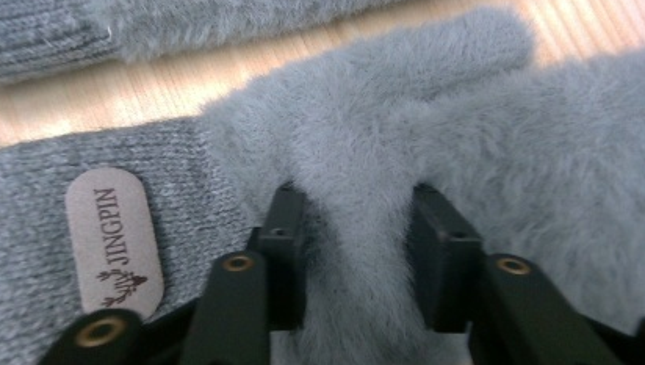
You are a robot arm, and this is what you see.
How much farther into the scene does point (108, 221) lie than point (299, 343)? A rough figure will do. 0.03 metres
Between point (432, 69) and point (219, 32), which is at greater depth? point (219, 32)
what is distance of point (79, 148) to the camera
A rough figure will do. 0.12 metres
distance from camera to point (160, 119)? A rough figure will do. 0.12 metres
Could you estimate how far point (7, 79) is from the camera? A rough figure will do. 0.11 metres
